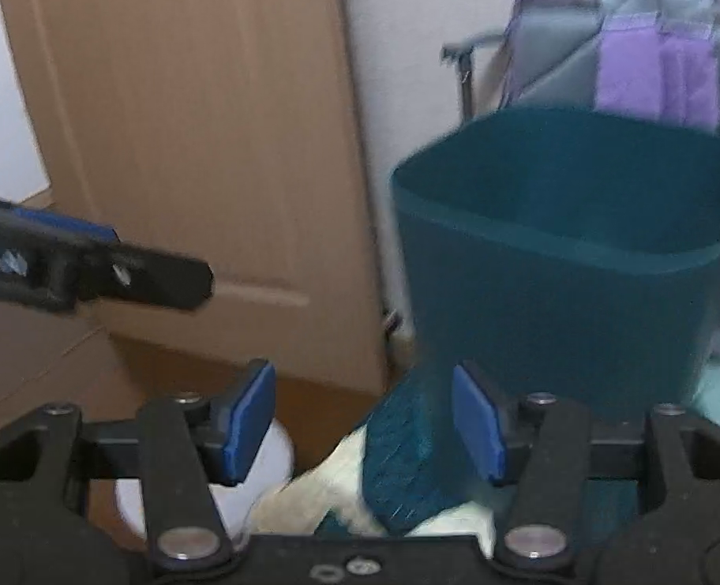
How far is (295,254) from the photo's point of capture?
1.022m

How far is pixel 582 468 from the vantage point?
0.075m

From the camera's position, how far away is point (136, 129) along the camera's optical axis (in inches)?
39.37

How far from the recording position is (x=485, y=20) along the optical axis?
2.335 ft

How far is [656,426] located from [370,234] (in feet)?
2.920

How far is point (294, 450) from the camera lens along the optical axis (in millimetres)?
1058

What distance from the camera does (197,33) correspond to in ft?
2.734

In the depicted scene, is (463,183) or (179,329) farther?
(179,329)

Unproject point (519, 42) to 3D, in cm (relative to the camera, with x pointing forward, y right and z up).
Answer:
(50.8, 15.3, 23.6)

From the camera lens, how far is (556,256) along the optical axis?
27.3 centimetres

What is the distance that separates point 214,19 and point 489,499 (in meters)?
0.759

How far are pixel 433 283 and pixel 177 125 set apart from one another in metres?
0.761

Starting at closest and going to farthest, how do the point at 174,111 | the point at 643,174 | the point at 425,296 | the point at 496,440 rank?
the point at 496,440, the point at 425,296, the point at 643,174, the point at 174,111

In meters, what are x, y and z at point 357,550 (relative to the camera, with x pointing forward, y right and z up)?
(0.060, 0.000, -0.028)

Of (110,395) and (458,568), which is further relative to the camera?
(110,395)

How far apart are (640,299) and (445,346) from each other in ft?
0.472

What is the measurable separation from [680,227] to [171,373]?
3.651ft

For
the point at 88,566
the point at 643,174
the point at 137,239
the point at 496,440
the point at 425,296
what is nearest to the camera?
the point at 88,566

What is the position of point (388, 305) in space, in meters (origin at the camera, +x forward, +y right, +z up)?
(1.143, 0.054, -0.025)

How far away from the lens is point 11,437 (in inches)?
3.12

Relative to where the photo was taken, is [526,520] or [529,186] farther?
[529,186]

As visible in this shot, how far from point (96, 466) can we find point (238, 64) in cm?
85.2

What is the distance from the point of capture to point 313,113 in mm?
843
